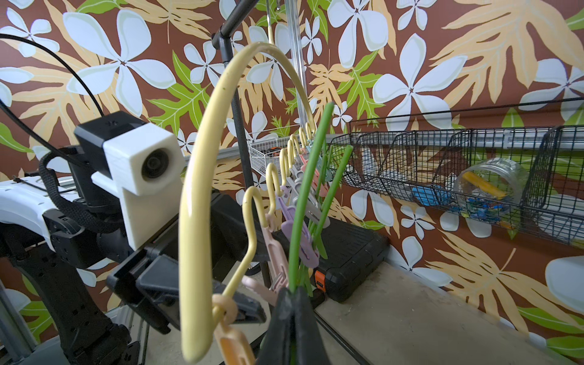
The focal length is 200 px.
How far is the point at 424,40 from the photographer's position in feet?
1.51

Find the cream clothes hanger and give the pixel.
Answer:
(186,227)

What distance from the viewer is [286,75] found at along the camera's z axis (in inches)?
33.74

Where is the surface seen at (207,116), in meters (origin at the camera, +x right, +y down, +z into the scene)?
(-0.027, -0.020, 0.067)

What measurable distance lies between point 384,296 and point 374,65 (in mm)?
600

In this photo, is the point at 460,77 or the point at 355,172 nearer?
the point at 460,77

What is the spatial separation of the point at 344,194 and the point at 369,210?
12.5 centimetres

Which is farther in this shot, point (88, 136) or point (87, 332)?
point (87, 332)

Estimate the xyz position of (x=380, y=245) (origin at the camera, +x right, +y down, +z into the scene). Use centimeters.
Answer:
(28.7, 19.2, 65.9)

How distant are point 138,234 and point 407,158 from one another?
60.8 cm

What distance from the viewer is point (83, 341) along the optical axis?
0.38 meters

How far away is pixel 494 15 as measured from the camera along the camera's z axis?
0.36 m

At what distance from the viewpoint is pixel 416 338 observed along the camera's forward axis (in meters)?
0.45

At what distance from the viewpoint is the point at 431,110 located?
487 mm

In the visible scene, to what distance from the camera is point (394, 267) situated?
25.82 inches

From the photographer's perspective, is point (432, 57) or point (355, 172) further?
point (355, 172)

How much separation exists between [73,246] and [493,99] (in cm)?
67.1

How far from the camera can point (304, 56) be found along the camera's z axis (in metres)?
0.83
